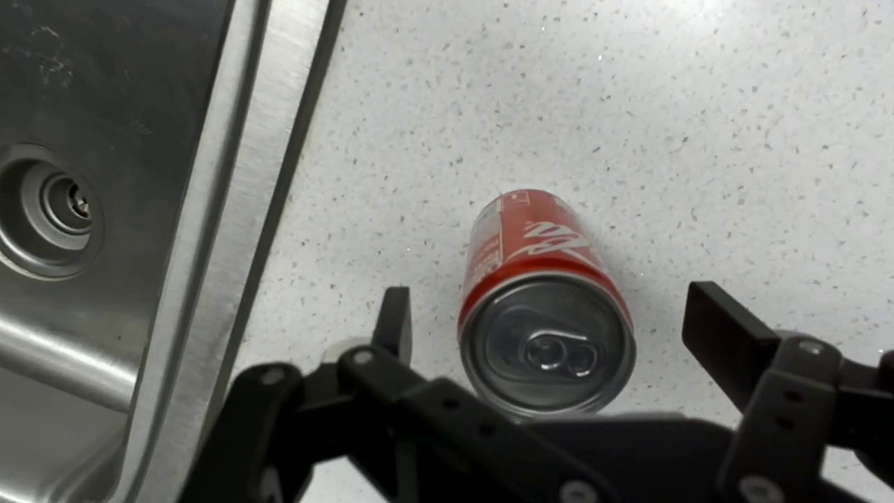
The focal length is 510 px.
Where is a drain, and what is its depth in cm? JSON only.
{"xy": [51, 232], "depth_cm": 40.8}
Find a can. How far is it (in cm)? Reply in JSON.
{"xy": [547, 346], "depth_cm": 16.0}
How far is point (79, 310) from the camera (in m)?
0.41
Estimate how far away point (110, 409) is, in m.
0.40
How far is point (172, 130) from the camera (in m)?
0.38
